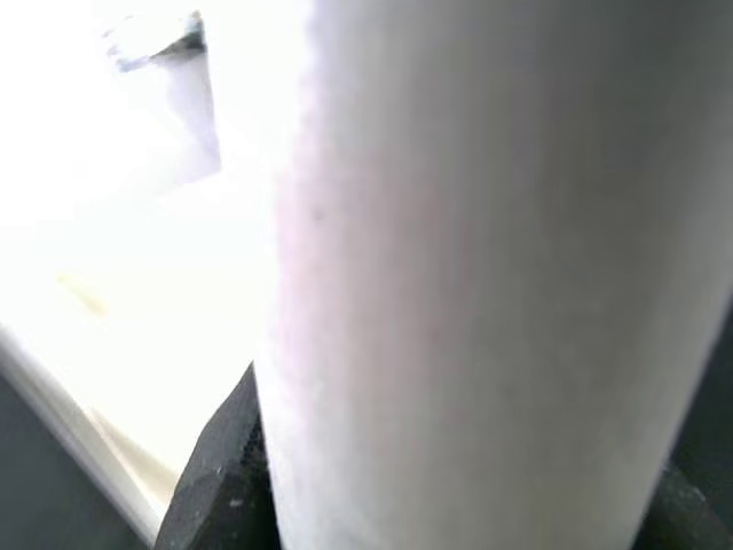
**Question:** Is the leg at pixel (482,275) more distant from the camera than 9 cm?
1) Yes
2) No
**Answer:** 2

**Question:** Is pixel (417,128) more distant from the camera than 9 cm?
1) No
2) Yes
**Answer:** 1

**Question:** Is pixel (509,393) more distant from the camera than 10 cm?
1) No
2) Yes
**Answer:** 1

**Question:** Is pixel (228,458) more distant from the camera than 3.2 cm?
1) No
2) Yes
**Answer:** 2

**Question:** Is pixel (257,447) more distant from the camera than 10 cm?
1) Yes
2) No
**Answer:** 2

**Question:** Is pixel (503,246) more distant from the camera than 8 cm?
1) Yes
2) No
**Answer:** 2

